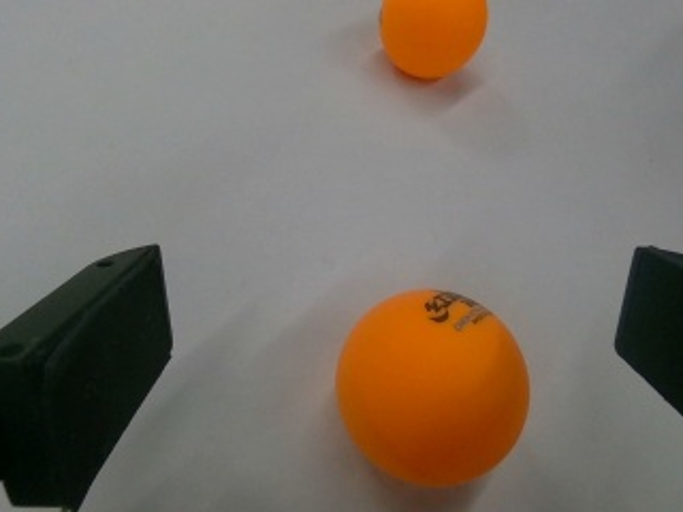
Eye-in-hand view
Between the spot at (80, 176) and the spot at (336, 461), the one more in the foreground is the spot at (336, 461).
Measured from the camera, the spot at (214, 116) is 160 millimetres away.
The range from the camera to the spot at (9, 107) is 150 millimetres.
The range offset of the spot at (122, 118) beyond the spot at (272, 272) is 23 millimetres.
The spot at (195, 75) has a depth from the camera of 170 millimetres.
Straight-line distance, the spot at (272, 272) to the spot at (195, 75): 87 millimetres.
